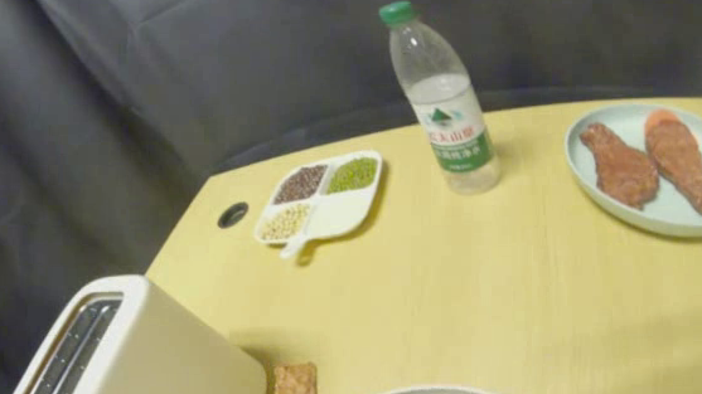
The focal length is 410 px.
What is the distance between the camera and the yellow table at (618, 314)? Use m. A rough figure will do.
About 0.26m from the camera.
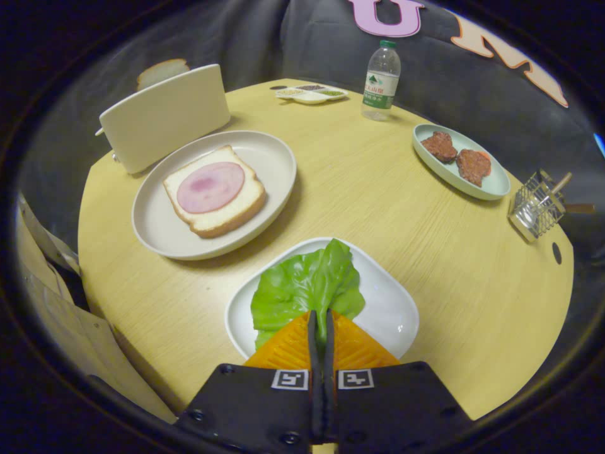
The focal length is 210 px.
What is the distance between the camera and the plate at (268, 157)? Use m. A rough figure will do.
About 0.26m from the camera.
